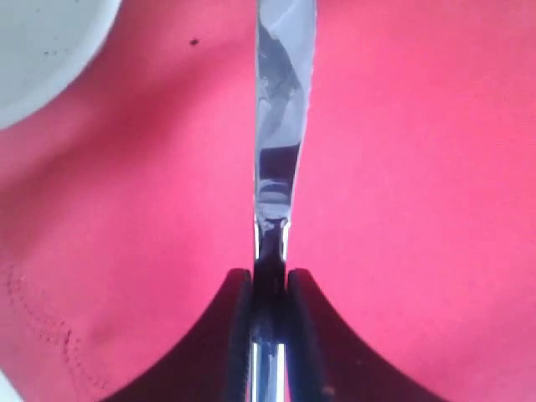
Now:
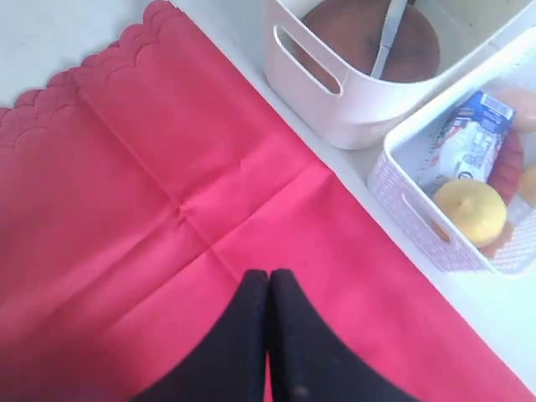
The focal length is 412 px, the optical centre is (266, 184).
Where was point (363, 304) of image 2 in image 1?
out of view
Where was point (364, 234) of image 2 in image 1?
out of view
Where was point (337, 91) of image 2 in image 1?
out of view
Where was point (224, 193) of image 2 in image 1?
out of view
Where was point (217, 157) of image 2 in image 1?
out of view
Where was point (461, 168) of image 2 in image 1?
out of view
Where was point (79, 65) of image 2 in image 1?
out of view
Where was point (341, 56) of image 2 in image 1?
out of view
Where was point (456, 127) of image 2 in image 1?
out of view
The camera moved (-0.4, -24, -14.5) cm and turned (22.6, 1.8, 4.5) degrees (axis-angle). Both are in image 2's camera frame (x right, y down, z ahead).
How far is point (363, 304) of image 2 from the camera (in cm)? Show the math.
Match in image 1: out of view, so can't triangulate
Estimated depth: about 37.6 cm
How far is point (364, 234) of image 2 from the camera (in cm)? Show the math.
Match in image 1: out of view, so can't triangulate
Estimated depth: about 39.4 cm
